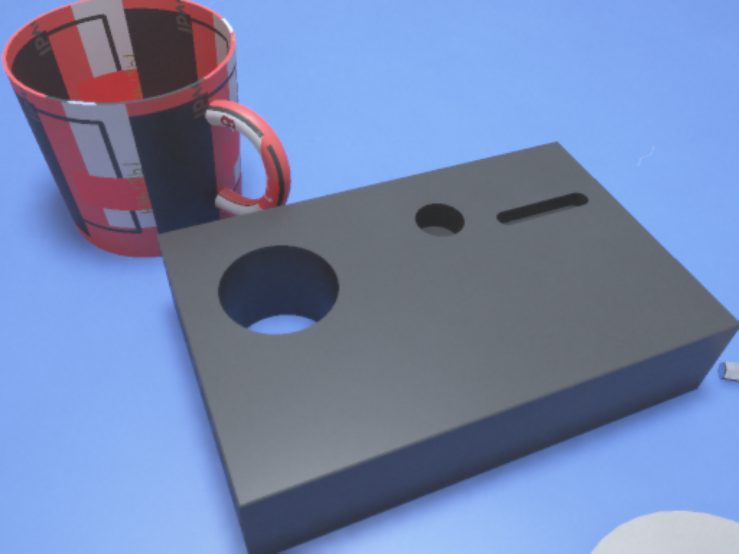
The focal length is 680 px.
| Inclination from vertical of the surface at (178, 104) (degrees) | 3 |
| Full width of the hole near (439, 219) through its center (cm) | 2 |
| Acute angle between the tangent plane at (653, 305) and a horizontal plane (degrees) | 0 |
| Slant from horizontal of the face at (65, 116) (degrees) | 87 |
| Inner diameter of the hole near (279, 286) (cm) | 4 |
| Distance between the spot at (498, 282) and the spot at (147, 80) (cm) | 20 |
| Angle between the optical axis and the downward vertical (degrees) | 43 |
